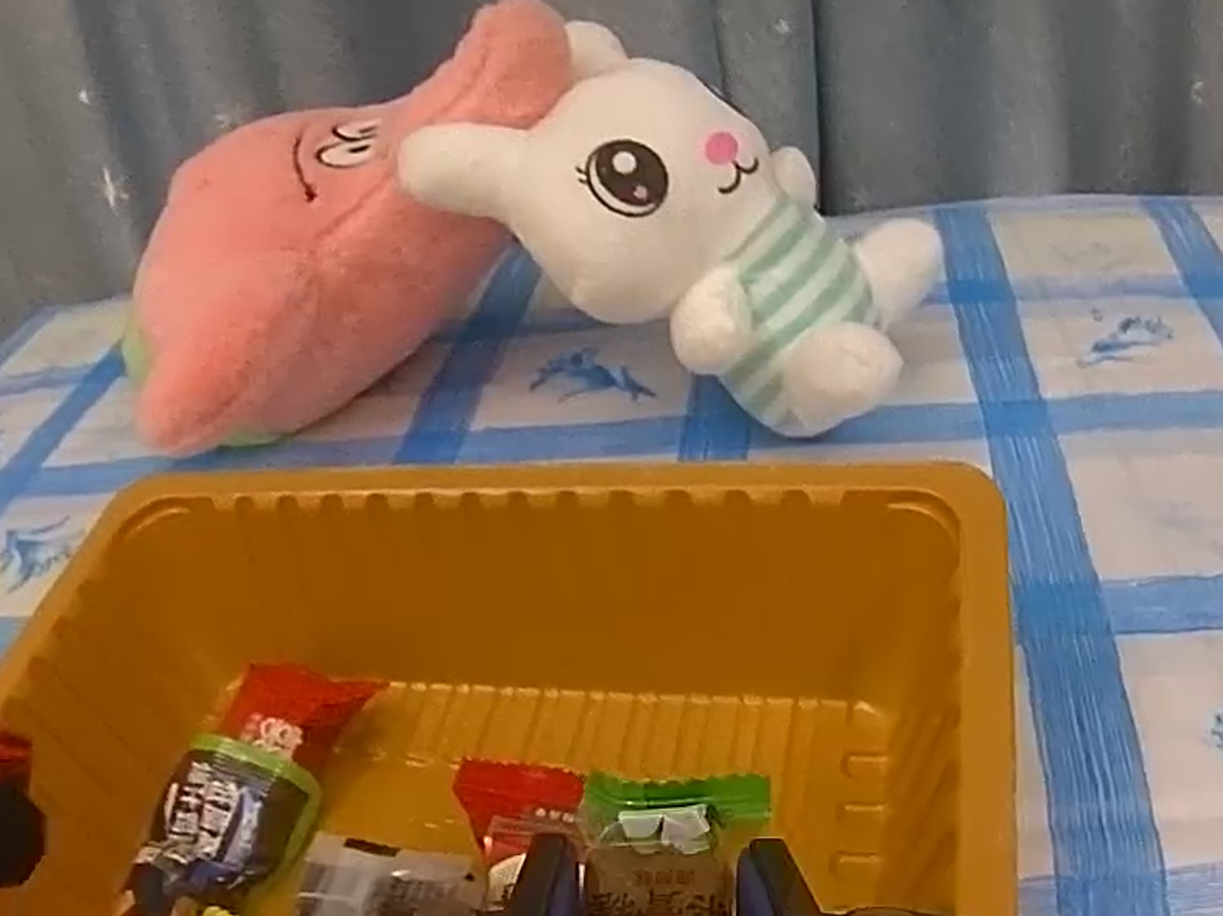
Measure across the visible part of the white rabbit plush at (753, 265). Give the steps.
Real size ≈ 15.3 cm
Edges: (532, 126), (901, 359)
Size in pixels = √((901 - 532)² + (359 - 126)²) = 436 px
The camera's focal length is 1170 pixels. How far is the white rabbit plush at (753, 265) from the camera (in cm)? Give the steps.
Depth = focal length · real size / size in pixels = 1170 · 15.3 / 436 = 41.1 cm
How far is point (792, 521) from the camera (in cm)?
30.3
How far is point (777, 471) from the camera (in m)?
0.304
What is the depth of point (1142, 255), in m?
0.528
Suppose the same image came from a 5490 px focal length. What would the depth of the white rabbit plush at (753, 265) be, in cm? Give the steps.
Depth = focal length · real size / size in pixels = 5490 · 15.3 / 436 = 192.7 cm
